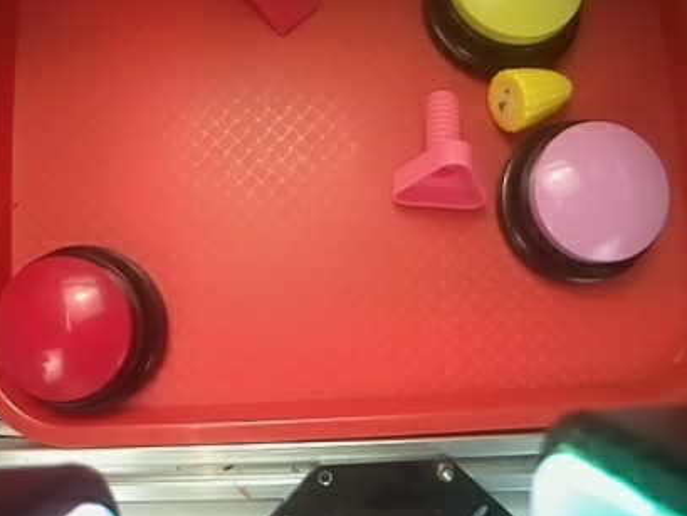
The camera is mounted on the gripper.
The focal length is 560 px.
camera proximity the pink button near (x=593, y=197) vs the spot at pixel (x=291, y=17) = the pink button near (x=593, y=197)
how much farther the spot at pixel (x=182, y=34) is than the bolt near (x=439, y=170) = 2.1 in
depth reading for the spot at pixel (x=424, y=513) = 10.3 in
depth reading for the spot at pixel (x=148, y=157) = 12.1 in
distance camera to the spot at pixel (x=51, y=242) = 11.8 in
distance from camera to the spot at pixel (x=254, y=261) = 11.8 in
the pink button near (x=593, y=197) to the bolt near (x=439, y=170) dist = 3.1 in
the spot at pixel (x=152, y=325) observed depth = 11.2 in
